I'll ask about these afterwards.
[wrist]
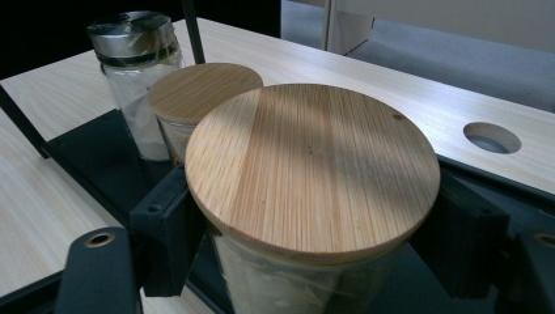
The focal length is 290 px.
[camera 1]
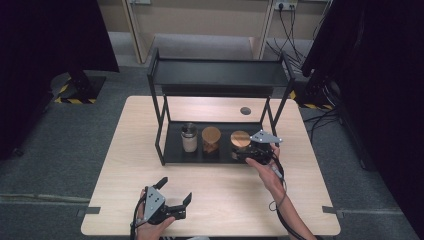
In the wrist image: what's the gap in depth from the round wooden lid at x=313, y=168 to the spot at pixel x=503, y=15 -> Approximately 115.5 centimeters.
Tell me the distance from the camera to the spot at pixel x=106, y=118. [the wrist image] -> Approximately 37.3 centimeters.
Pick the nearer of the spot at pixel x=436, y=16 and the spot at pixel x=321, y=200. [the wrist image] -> The spot at pixel x=321, y=200.
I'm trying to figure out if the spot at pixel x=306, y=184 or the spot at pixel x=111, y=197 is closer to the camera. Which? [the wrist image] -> The spot at pixel x=306, y=184.
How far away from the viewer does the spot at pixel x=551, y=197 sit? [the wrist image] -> Approximately 25.6 centimeters.
